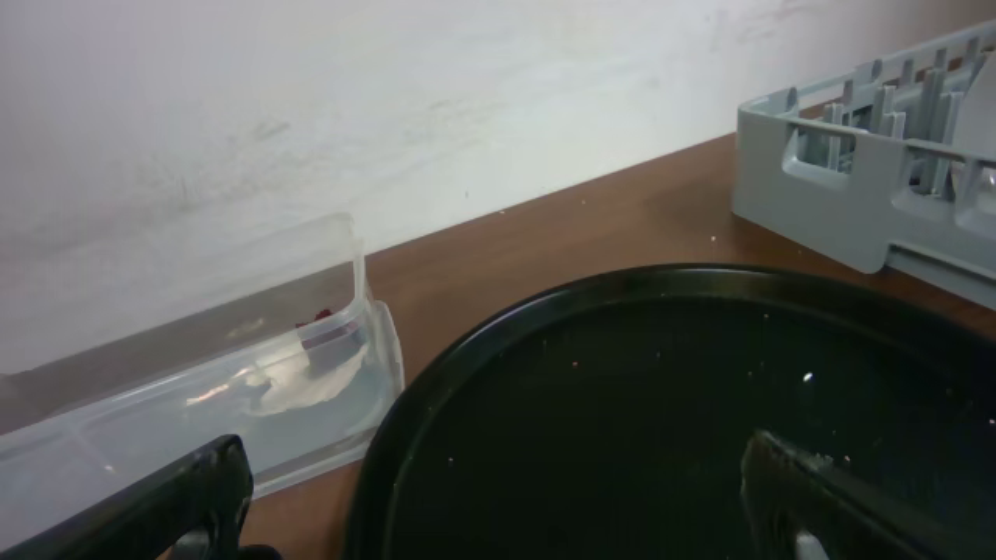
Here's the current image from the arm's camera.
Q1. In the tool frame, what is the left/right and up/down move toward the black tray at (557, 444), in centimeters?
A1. You'd move 4 centimeters right and 15 centimeters down.

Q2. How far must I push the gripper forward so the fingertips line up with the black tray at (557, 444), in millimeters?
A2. Still 163 millimeters.

